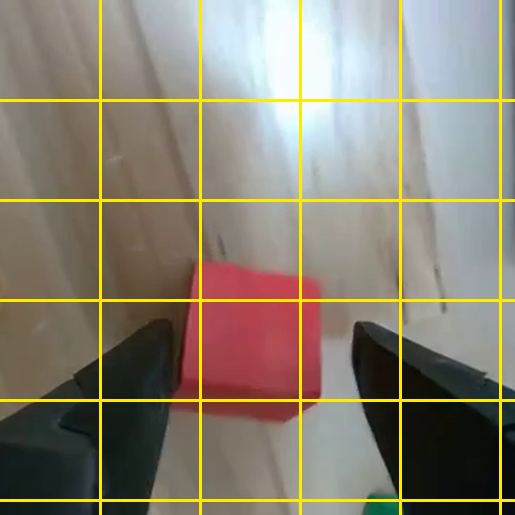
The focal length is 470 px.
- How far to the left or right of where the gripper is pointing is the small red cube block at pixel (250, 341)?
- 4mm to the left
